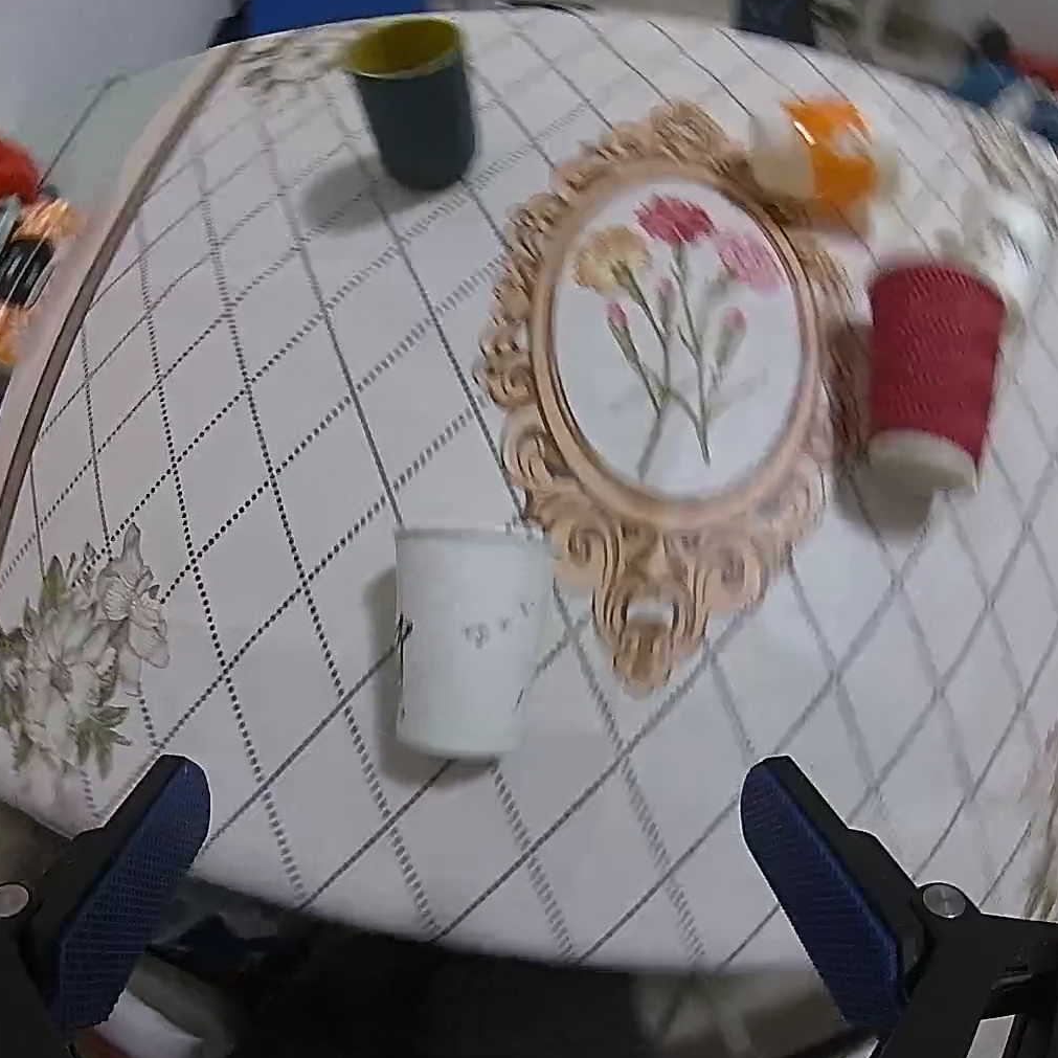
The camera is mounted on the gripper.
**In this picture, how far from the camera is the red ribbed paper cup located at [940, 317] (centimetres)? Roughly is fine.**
24 cm

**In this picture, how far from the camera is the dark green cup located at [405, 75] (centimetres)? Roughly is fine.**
27 cm

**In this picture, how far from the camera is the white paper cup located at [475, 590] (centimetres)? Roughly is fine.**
25 cm

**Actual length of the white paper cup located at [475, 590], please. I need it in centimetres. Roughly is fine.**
9 cm

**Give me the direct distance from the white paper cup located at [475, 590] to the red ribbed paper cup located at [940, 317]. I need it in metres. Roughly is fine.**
0.27 m

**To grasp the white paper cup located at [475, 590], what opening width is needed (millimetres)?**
58 mm

